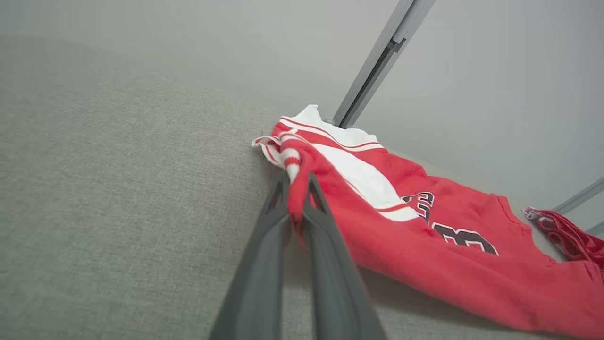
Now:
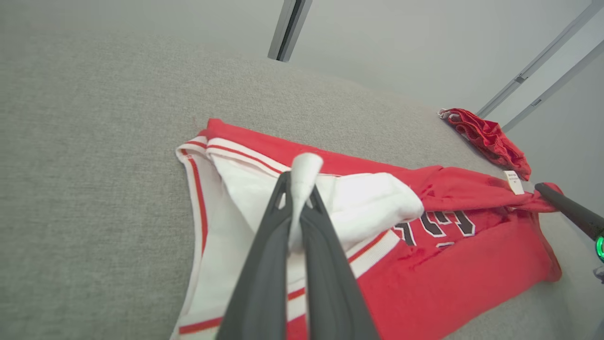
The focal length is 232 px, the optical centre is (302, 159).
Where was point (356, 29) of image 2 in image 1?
[428, 103]
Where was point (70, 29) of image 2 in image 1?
[171, 92]
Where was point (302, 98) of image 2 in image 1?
hidden
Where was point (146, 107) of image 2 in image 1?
[223, 189]
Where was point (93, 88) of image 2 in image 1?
[179, 161]
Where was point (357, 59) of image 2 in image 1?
[425, 132]
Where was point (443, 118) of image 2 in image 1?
[531, 219]
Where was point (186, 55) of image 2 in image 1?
[267, 128]
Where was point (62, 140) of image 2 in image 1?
[139, 221]
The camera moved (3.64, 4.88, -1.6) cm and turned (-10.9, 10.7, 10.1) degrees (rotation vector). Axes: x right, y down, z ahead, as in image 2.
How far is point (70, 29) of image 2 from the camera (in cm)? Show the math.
In image 1: (171, 92)
Lens distortion: too large to triangulate
Estimated depth ≈ 24.5 cm
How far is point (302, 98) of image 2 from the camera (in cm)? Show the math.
In image 1: hidden, so can't triangulate
Estimated depth ≈ 31.3 cm
